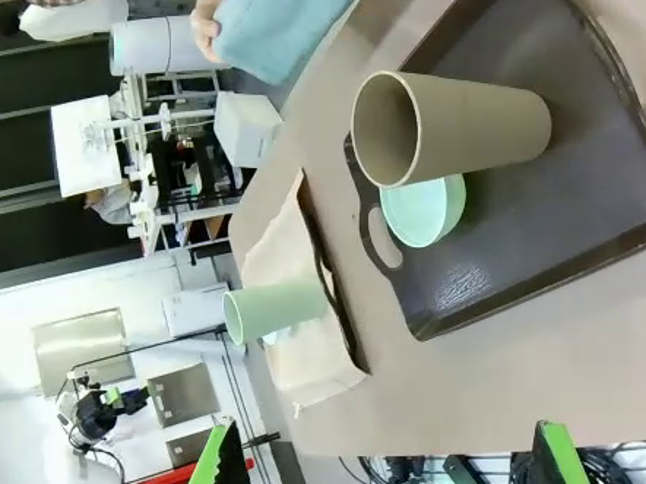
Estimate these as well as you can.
Question: A helper must lay a rope straight from the camera to one object. Which requires the shortest rope, the tan-brown cup at pixel column 421, row 127 or the light green cup at pixel column 259, row 310?
Answer: The tan-brown cup.

Question: Hit the tan-brown cup at pixel column 421, row 127 sideways toward the farthest side edge of the frame. Which way is that, left or right?
Answer: Left.

Question: If the arms must not cross, with one working from the image's left and the other from its right, which object goes to the right arm, the tan-brown cup at pixel column 421, row 127 or the light green cup at pixel column 259, row 310?
Answer: The tan-brown cup.

